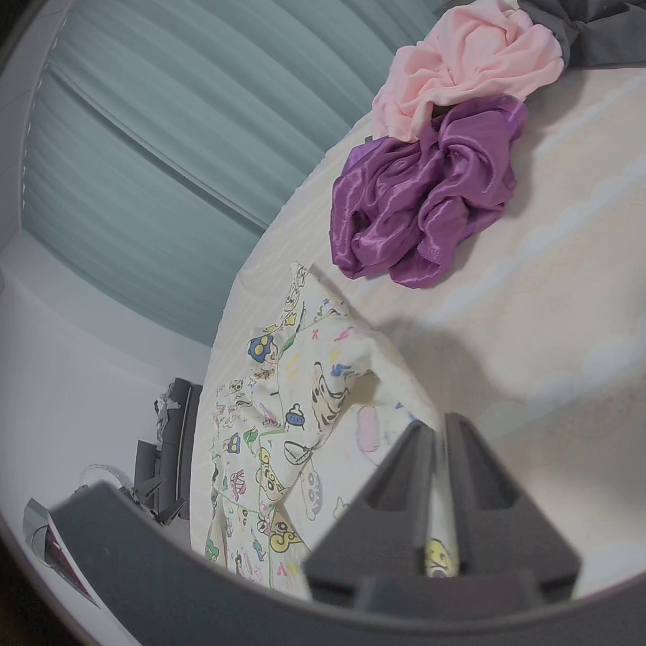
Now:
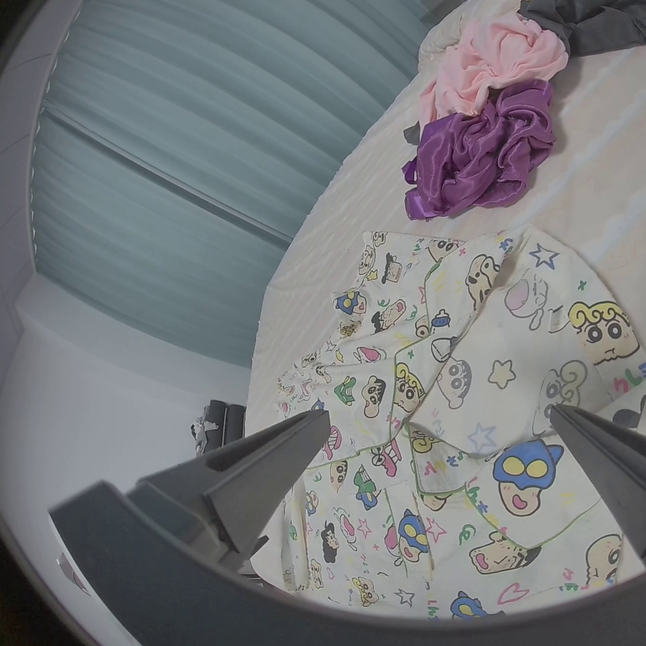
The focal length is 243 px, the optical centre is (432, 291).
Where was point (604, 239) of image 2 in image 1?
[524, 411]
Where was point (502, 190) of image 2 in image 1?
[418, 265]
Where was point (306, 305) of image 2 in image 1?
[250, 318]
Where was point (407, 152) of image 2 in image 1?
hidden
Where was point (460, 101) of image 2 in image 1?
[397, 119]
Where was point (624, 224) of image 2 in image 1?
[565, 398]
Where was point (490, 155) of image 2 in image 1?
[407, 212]
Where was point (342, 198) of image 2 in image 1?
[309, 200]
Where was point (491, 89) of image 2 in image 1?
[434, 106]
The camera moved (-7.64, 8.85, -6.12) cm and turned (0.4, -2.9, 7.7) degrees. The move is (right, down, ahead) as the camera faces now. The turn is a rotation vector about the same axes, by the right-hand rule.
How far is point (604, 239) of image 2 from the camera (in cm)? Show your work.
Same point in image 1: (524, 411)
Lens distortion: too large to triangulate
Depth by eye ≈ 15.9 cm
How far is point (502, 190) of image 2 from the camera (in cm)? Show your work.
Same point in image 1: (418, 265)
Lens distortion: too large to triangulate
Depth by eye ≈ 23.6 cm
